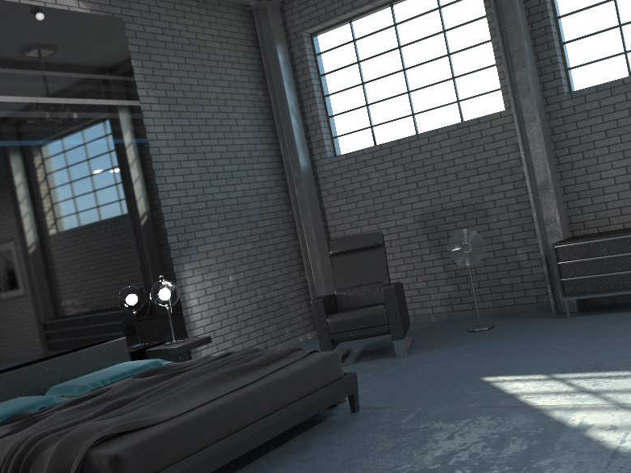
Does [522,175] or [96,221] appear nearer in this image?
[96,221]

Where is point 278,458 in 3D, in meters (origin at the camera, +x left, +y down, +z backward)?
(0.21, 1.25, -4.05)

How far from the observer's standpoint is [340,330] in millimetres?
6231

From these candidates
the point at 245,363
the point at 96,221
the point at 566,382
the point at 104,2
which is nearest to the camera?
the point at 566,382

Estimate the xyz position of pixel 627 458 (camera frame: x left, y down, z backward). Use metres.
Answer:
(-1.33, 0.95, -3.01)

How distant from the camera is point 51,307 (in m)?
5.66

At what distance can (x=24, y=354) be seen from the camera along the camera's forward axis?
5.43 meters

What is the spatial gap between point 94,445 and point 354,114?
5557 millimetres

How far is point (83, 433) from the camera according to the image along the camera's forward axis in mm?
3517

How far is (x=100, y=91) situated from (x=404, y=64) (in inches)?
128

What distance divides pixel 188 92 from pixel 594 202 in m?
4.15

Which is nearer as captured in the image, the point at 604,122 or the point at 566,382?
the point at 566,382

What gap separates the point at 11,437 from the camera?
12.8 feet

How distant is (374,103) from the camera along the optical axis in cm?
804

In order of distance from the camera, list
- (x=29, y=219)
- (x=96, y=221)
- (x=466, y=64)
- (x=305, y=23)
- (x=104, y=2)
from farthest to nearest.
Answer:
1. (x=305, y=23)
2. (x=466, y=64)
3. (x=104, y=2)
4. (x=96, y=221)
5. (x=29, y=219)

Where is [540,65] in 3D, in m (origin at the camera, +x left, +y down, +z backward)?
(-2.13, -1.62, -6.71)

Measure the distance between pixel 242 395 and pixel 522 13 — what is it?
180 inches

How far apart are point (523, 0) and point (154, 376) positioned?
15.8 feet

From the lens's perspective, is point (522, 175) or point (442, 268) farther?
point (442, 268)

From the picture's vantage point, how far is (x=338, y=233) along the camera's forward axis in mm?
8339

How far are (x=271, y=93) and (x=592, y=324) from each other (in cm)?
441

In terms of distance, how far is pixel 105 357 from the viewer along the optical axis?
5.80 meters

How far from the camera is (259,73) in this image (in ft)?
27.4
